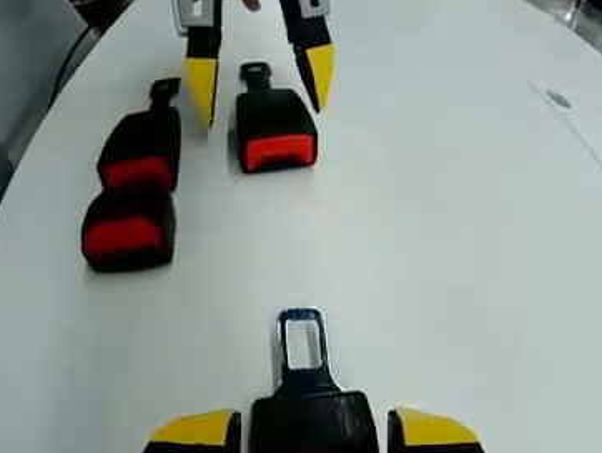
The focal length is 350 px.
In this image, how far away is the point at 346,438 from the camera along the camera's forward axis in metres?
0.11

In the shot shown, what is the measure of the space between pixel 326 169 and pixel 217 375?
0.504 feet

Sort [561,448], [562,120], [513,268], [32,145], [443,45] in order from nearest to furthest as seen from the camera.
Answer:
[561,448] < [513,268] < [32,145] < [562,120] < [443,45]

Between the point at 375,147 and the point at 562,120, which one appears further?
the point at 562,120

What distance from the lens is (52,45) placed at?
32.5 centimetres

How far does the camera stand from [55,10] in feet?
1.05

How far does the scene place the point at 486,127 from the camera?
1.012 ft

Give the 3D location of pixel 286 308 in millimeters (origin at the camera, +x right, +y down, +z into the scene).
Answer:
(-7, 41, 173)

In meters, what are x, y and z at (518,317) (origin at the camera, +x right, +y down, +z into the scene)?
(0.131, 0.051, 0.177)

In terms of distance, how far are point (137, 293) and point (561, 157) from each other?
408mm

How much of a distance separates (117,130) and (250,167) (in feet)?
0.32

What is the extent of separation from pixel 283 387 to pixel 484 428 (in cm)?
10.4

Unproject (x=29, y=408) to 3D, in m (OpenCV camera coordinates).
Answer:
(-0.142, 0.090, 0.123)

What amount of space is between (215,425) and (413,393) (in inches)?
3.98

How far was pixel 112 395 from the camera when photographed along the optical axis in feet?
0.45

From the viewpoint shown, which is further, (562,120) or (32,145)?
(562,120)

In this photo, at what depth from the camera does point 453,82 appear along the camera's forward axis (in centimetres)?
36.4

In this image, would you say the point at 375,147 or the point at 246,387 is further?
the point at 375,147

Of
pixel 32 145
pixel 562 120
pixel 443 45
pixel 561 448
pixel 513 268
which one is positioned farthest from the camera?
pixel 443 45

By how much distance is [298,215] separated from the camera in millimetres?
214

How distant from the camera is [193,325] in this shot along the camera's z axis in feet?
0.54

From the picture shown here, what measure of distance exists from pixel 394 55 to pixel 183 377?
1.336 ft

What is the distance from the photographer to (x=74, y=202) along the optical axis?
212 mm
